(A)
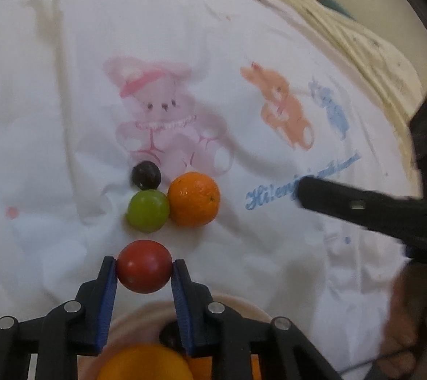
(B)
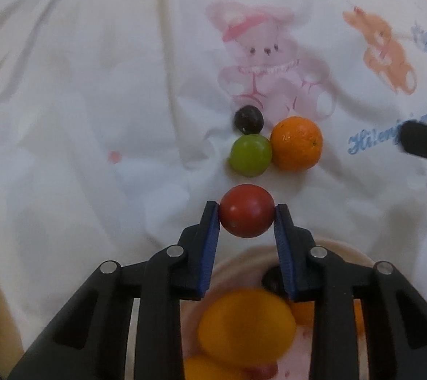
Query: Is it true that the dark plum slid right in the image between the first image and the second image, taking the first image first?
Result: Yes
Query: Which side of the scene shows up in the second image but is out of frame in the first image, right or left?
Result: Left
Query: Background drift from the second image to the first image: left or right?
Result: Left
